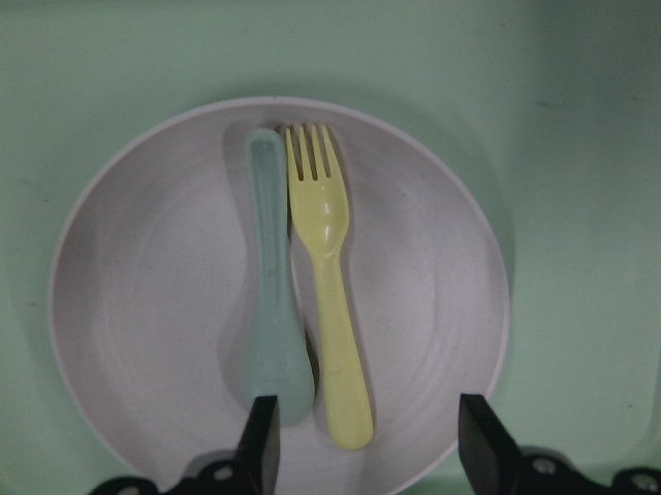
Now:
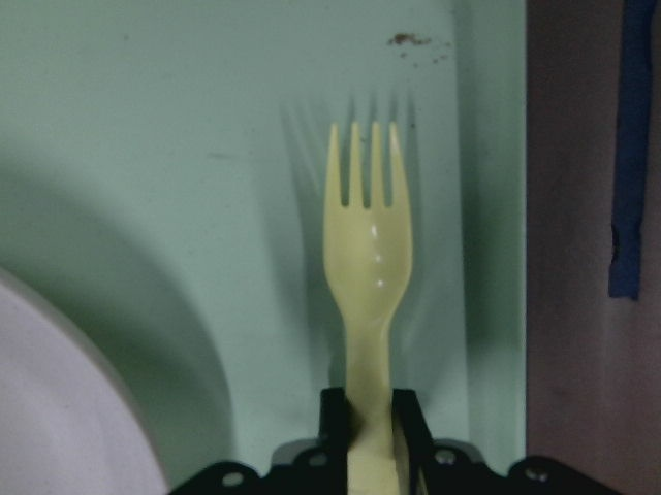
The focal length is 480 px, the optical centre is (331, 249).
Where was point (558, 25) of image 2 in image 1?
out of view
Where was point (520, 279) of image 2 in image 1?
out of view
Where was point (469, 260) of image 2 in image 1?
out of view
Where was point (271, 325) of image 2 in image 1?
[552, 222]
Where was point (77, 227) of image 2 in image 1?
[445, 147]
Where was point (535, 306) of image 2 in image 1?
out of view
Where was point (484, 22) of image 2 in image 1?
out of view
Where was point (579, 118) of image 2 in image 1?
out of view
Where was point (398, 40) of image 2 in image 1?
out of view
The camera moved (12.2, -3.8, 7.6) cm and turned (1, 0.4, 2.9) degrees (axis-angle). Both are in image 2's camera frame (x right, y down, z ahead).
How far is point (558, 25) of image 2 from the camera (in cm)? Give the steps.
Same point in image 1: out of view, so can't triangulate
Depth ≈ 13.6 cm
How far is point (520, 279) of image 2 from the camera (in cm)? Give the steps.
Same point in image 1: out of view, so can't triangulate
Depth ≈ 15.3 cm
